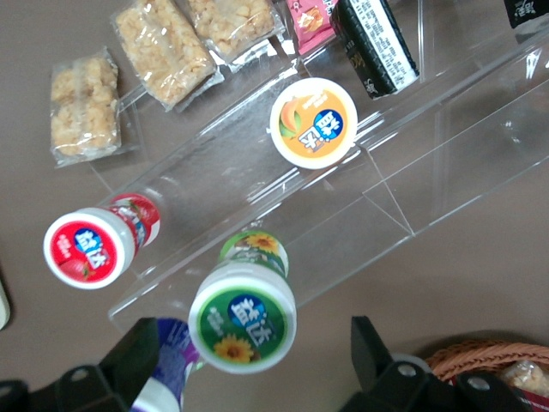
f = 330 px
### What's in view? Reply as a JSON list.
["clear divided rack", "white bottle with red label", "white bottle with green label", "white bottle with orange lid label", "purple container", "wrapped beige snacks", "pink packet", "black packet with barcode", "woven basket", "black gripper fingers"]

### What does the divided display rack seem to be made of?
Clear plastic

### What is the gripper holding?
The gripper is open and doesn't appear to be holding anything.

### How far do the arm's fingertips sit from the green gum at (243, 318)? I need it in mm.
13 mm.

